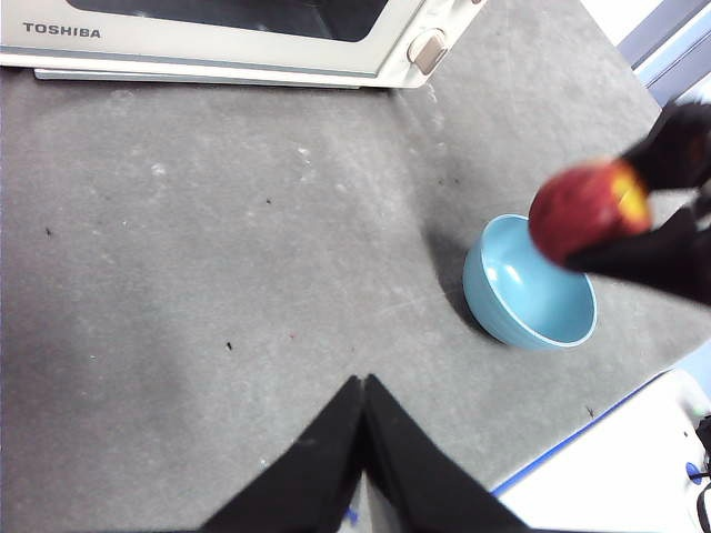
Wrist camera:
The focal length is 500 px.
Quick one: how much further out is pixel (580, 83) than pixel (364, 448), in cm?
69.8cm
Could you estimate how far pixel (418, 118) is from the camera, in cm?
54.4cm
Pixel (360, 281) closer than 20cm to the lens?
No
dist pixel (551, 318) to pixel (580, 83), in cm?
52.8cm
quick q: pixel (551, 318) farther from cam than pixel (276, 282)?
Yes
Estimate how far from the lens pixel (338, 332) is. In cm, please.
36.3cm
